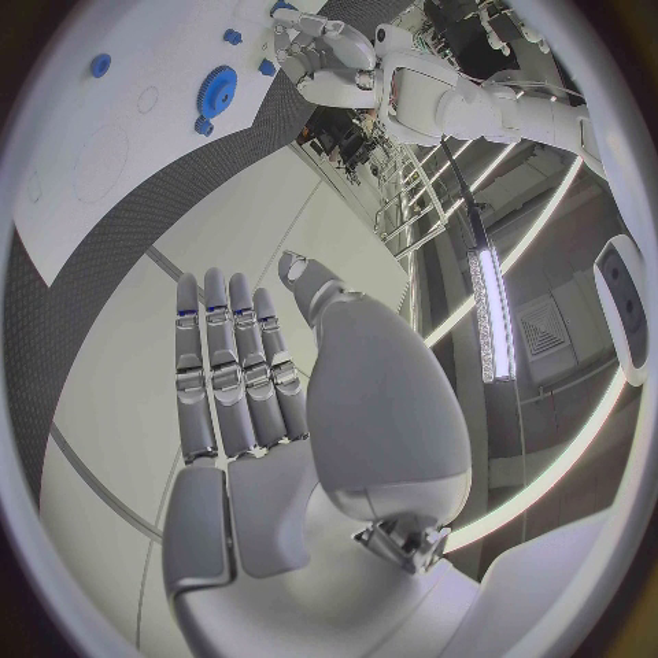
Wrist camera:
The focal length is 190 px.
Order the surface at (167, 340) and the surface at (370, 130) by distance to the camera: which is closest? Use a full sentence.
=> Measured from the camera, the closer of the surface at (167, 340) and the surface at (370, 130) is the surface at (167, 340).
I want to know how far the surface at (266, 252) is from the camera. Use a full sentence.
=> The scene depth at the surface at (266, 252) is 1.17 meters.
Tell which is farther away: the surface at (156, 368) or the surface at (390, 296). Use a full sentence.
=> Measured from the camera, the farther of the surface at (156, 368) and the surface at (390, 296) is the surface at (390, 296).
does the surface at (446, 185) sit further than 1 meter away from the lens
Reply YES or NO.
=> YES
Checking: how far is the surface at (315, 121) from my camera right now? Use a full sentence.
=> Looking through the camera, the surface at (315, 121) is about 1.45 meters away.
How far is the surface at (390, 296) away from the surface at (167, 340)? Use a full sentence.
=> The distance from the surface at (390, 296) to the surface at (167, 340) is 1.69 meters.
